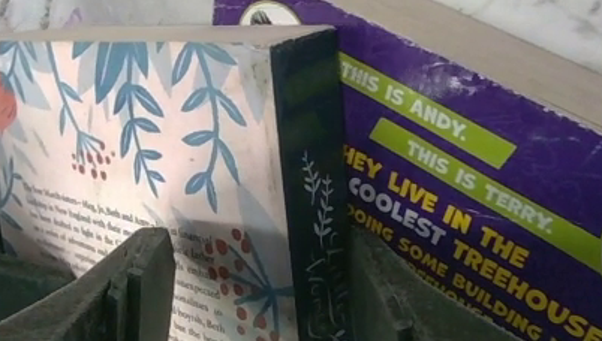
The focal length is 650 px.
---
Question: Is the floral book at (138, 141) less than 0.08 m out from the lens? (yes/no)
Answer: no

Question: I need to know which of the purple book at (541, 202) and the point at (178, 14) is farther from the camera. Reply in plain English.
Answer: The point at (178, 14) is further away.

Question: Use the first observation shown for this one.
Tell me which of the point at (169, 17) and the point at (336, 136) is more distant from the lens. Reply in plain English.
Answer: The point at (169, 17) is the more distant one.

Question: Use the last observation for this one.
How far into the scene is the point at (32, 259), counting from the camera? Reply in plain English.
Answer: It's about 0.200 m away.

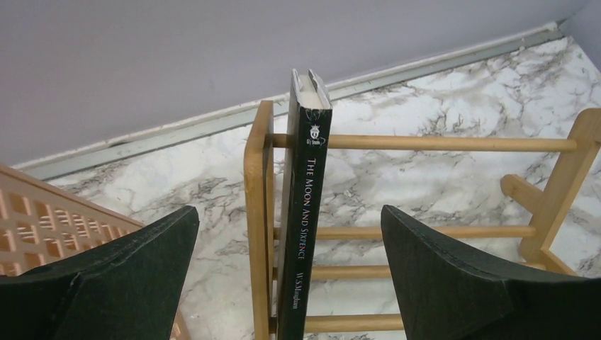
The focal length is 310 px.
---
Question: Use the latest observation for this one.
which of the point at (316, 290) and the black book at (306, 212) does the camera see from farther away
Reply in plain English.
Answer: The point at (316, 290) is the farther one.

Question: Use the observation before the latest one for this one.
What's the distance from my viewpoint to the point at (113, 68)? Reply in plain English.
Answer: It's 0.153 m away.

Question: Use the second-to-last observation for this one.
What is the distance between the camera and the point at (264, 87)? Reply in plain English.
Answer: 0.126 m or so.

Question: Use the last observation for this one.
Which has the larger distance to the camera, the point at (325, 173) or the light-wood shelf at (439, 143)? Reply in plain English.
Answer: the point at (325, 173)

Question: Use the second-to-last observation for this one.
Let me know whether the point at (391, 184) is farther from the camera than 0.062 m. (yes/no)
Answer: yes

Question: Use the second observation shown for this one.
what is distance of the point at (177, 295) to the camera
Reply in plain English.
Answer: The camera is 0.125 m from the point at (177, 295).

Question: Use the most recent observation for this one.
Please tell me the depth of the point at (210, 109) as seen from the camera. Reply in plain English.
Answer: 0.453 m, roughly.

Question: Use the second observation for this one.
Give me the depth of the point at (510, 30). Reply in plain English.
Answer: About 0.552 m from the camera.

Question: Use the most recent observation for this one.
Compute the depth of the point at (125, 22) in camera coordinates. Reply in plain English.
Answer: Close to 0.289 m.

